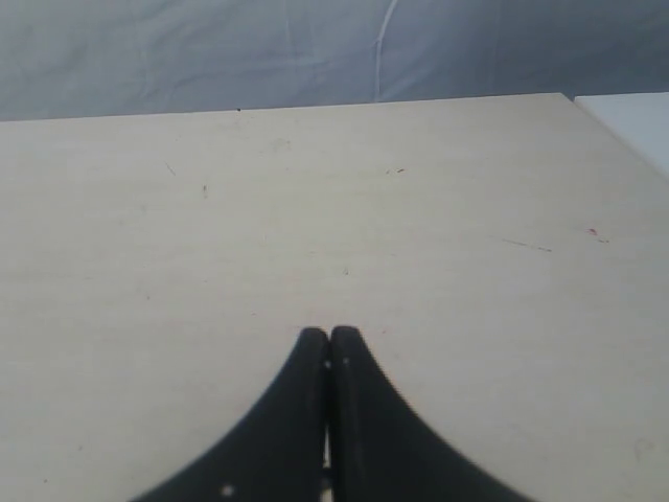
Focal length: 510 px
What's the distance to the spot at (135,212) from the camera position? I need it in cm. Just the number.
46.9
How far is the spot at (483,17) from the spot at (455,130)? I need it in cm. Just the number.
25.5
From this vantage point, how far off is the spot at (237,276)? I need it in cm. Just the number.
39.9
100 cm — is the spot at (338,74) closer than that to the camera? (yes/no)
yes
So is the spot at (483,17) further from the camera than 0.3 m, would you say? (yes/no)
yes
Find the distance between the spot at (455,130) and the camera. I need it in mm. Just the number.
601
